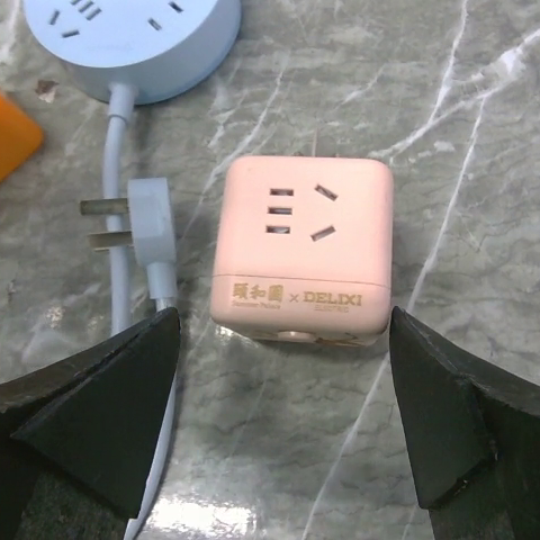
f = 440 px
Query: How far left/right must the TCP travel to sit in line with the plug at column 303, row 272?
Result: 0.7 centimeters to the right
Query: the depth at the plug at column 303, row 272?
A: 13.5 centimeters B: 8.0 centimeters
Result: A
